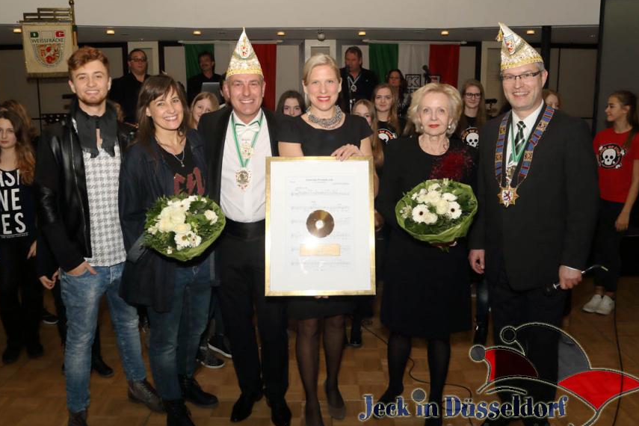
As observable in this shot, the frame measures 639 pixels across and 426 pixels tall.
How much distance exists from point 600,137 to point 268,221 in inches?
146

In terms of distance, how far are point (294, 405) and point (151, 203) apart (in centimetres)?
147

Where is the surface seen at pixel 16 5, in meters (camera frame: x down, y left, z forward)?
(-2.68, 3.92, 7.30)

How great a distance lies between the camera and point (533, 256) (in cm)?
268

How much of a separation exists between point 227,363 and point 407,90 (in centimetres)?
706

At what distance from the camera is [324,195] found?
8.57 ft

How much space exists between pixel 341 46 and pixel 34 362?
277 inches

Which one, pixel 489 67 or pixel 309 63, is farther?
pixel 489 67

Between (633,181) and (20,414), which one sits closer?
(20,414)

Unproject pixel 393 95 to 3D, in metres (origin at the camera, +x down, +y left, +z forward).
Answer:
(-0.96, -0.61, 4.63)

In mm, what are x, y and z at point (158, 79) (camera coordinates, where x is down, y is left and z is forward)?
(-641, 776, 2714)

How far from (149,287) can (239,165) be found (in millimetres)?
733

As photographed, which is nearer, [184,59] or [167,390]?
[167,390]

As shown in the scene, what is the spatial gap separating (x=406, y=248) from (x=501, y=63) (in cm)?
103

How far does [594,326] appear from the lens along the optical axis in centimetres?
448

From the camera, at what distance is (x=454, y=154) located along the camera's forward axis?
9.20ft

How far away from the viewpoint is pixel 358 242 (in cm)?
262

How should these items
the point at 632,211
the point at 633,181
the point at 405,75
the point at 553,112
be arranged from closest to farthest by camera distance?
1. the point at 553,112
2. the point at 633,181
3. the point at 632,211
4. the point at 405,75

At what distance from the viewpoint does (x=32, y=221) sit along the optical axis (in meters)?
3.86

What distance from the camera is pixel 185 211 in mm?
2455

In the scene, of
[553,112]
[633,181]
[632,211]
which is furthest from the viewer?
[632,211]

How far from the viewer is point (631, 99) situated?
15.7 ft

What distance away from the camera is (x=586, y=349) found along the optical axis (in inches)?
161
